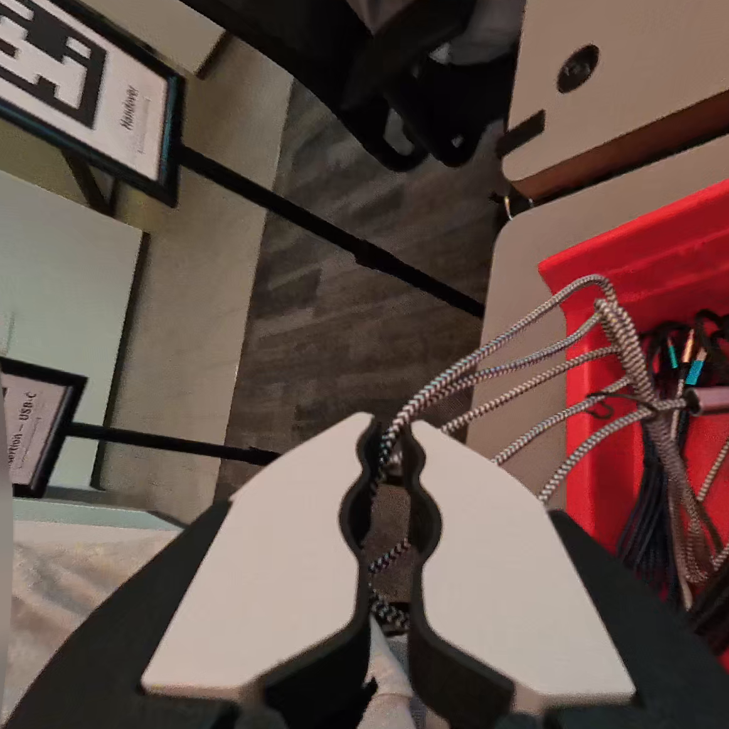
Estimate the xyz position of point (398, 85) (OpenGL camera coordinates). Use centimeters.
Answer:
(5.3, 37.2, -78.8)

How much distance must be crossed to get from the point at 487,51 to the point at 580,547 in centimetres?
87.5

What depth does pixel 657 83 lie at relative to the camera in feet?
1.219

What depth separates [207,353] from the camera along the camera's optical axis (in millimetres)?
3196

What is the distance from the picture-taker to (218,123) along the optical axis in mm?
4264

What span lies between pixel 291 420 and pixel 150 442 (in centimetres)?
125.6

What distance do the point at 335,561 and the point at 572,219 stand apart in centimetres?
38.8

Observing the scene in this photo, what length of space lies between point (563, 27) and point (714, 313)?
0.311 metres

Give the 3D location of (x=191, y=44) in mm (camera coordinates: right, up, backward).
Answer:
(-1328, 2392, -4573)

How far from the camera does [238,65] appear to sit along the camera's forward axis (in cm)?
420.8

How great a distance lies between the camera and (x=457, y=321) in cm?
153.5

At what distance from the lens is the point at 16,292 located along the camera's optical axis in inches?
181.64

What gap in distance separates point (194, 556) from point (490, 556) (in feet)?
0.163

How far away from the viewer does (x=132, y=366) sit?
4633mm

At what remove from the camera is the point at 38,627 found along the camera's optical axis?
40.6 centimetres

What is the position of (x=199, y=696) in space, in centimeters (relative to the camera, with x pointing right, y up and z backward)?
(-2.1, -4.2, -5.8)

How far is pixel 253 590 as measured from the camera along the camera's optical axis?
74 mm
